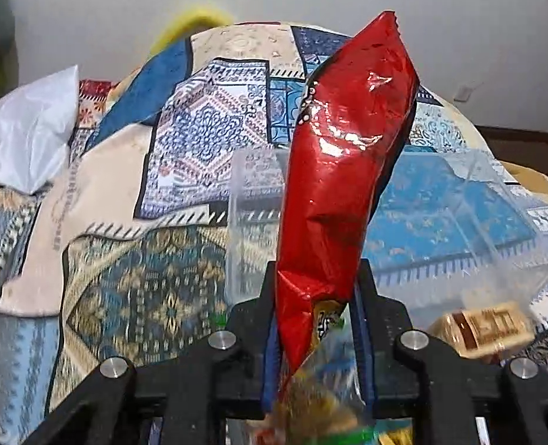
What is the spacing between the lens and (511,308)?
22.0 centimetres

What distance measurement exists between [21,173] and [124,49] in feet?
2.914

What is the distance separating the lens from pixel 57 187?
1.379 feet

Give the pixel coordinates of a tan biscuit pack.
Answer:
(488, 329)

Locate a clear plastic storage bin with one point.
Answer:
(438, 211)

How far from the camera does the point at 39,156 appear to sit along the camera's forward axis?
68.2 cm

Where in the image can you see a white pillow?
[20, 135]

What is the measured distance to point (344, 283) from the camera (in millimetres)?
87

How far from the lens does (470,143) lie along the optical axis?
22.20 inches

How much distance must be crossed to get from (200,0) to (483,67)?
137.9 cm

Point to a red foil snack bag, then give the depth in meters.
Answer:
(350,164), 0.081 meters

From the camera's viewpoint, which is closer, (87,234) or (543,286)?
(543,286)

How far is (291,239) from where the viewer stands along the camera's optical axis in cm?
8.7

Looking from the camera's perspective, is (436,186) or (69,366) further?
(436,186)

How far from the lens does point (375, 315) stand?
0.085 metres

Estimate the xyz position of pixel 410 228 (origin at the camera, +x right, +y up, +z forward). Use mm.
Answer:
(141, -8, 356)

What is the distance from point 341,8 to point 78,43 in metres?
1.128

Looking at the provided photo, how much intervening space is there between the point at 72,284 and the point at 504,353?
357 mm

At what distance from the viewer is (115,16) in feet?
3.907

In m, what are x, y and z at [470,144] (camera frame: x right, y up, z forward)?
(0.348, 0.134, 0.564)

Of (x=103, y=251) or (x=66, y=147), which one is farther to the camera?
(x=66, y=147)
